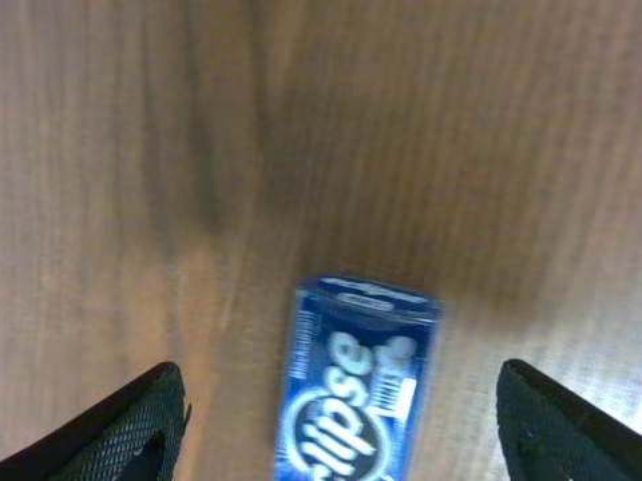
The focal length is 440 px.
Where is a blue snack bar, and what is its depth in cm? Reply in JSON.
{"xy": [360, 345], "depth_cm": 11.2}
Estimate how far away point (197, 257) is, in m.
0.15
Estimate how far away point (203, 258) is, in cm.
15.1
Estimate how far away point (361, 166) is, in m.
0.13
